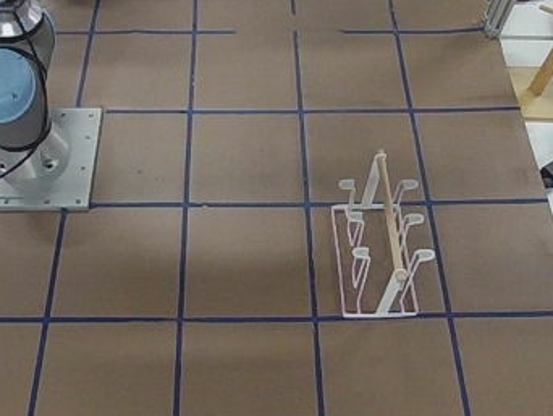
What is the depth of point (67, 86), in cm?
134.0
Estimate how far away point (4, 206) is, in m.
1.178
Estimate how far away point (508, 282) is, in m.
1.089
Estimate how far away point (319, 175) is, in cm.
121.3
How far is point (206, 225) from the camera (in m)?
1.157
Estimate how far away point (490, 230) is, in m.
1.148
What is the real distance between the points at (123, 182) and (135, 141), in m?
0.104
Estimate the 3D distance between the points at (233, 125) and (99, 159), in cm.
29.3
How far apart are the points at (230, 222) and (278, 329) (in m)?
0.238
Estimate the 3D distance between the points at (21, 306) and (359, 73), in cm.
87.8
